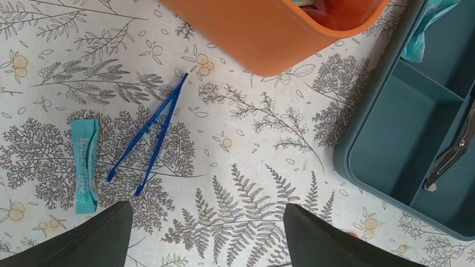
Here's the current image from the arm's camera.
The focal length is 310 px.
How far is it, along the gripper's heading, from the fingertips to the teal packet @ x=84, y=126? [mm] 105 millimeters
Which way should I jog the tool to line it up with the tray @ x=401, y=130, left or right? right
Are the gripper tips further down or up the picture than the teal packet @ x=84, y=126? down
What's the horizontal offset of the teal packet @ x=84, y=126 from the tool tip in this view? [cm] left by 10.1 centimeters
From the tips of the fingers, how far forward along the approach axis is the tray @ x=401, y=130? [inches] 5.1 inches
